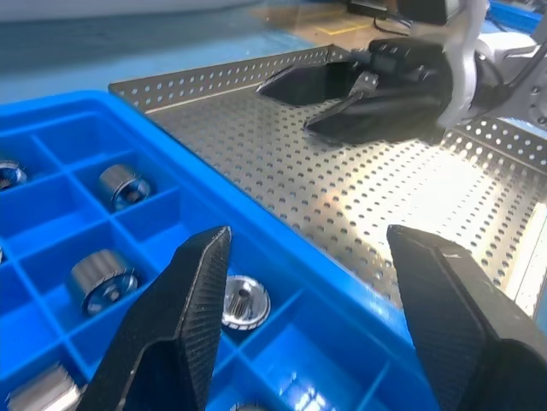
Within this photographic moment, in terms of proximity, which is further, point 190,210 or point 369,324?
point 190,210

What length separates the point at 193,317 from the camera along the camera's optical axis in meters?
0.07

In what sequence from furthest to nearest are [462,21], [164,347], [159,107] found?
1. [159,107]
2. [462,21]
3. [164,347]

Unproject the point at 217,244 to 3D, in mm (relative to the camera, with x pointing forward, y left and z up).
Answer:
(91, 16, -10)

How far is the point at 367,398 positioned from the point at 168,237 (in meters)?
0.16

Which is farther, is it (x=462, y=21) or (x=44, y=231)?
(x=44, y=231)

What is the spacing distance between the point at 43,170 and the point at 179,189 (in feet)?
0.35

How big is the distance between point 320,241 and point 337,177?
0.313 feet

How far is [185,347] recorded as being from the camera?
0.06m

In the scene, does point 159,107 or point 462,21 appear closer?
point 462,21

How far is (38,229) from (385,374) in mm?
229

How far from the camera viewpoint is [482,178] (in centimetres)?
38.4

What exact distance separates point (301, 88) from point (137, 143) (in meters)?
0.12

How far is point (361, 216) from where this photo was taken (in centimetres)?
30.2

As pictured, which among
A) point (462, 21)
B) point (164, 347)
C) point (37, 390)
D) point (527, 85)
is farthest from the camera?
point (527, 85)

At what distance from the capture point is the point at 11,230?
0.21 metres

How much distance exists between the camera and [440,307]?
73mm

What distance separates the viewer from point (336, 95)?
0.23 m

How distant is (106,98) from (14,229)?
11.6cm

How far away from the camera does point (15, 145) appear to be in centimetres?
23.1

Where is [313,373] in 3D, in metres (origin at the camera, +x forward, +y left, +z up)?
(0.182, -0.021, -0.092)

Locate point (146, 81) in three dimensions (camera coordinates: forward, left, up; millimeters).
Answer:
(355, 137, 132)

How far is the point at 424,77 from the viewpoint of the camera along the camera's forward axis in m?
0.19
